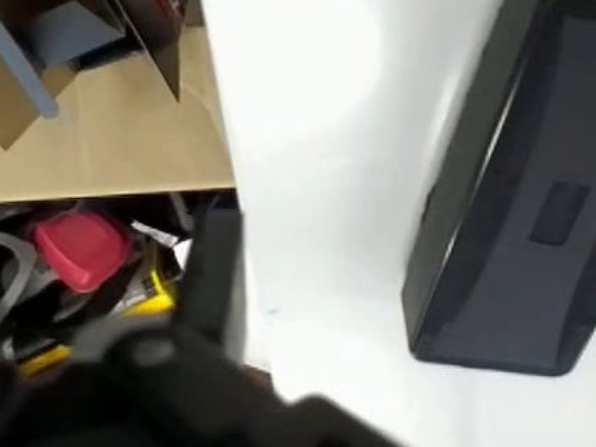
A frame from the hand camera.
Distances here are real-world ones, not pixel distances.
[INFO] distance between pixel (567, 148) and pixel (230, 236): 11.3 cm
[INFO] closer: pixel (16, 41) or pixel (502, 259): pixel (502, 259)
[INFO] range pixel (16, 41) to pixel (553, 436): 51.8 cm
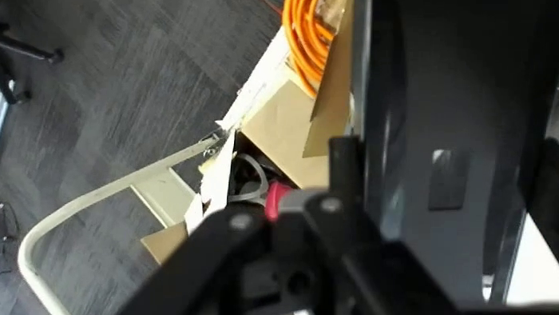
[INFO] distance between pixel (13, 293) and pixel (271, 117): 249.5 cm
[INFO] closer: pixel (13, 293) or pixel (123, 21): pixel (123, 21)
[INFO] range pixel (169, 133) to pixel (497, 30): 211.9 cm
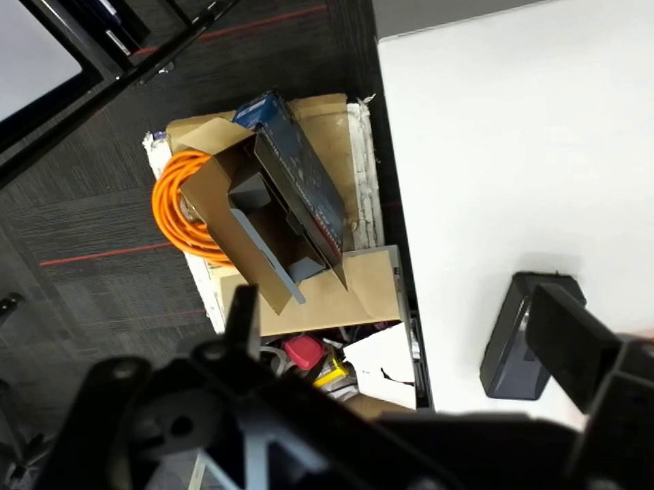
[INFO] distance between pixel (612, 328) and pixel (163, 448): 42.8 cm
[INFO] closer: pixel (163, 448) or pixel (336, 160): pixel (163, 448)
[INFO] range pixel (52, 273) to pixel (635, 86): 186.2 cm
